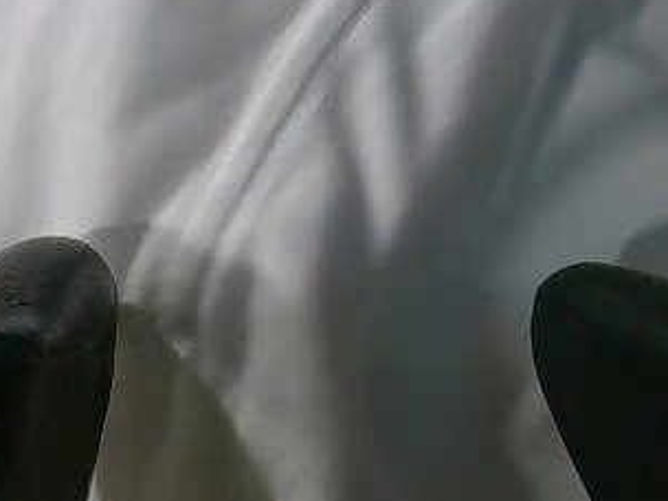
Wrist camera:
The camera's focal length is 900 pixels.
Q: The spot at (363,403) closer than 0.075 m to the lens?
A: no
Q: Let me know the depth of the spot at (368,372). [metres]
A: 0.114
Q: what is distance between the spot at (146,31) and the spot at (170,154)
[metres]
A: 0.017
Q: is the spot at (9,148) further away than 0.2 m from cam
A: no
Q: Quick one: depth of the spot at (231,365) (metres)?
A: 0.110
Q: Judge whether the spot at (170,154) lies more than 0.2 m away from the camera.
A: no
